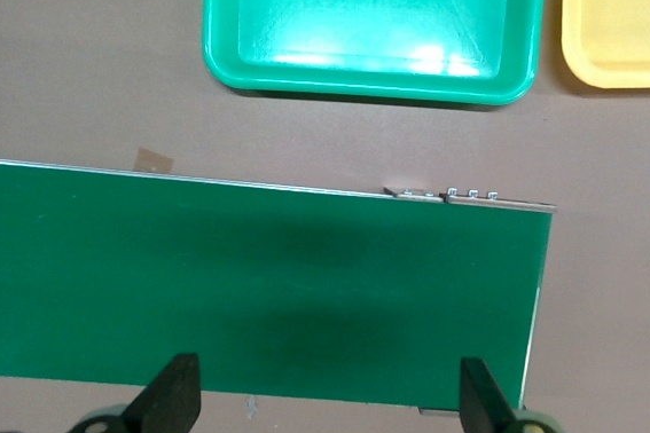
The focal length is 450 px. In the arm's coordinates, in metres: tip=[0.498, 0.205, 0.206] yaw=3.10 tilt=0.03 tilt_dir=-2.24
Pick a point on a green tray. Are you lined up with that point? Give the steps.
Green tray: pixel (427, 15)
Where the gripper would land: (341, 274)
Offset right in the picture ≈ 0.070 m
Offset up in the picture ≈ 0.193 m
Picture right, in the arm's axes = (cos(yaw), sin(yaw)) = (cos(3.10), sin(3.10)) = (-0.999, 0.042)
Picture up, in the arm's axes = (-sin(yaw), cos(yaw)) = (-0.042, -0.999)
Move = offset right × picture right + offset up × picture up = 0.070 × (-0.999, 0.042) + 0.193 × (-0.042, -0.999) = (-0.078, -0.190) m
Goal = tip + move = (0.498, 0.205) + (-0.078, -0.190) = (0.420, 0.015) m
Length of the move = √((-0.078)² + (-0.190)²) = 0.205 m
Lined up (within 0.02 m)? 0.205 ≥ 0.02, so no
